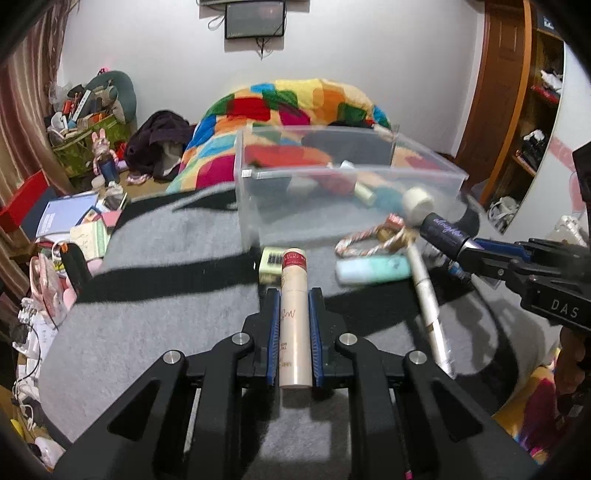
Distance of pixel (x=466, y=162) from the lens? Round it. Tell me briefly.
Maybe 177 cm.

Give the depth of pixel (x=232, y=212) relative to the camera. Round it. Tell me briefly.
About 25 cm from the camera.

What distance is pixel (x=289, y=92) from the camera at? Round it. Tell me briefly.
Estimated at 76 cm.

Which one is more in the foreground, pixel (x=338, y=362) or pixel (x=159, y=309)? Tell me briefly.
Pixel (x=338, y=362).

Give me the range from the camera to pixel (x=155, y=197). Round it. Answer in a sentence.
I'd estimate 27 cm.

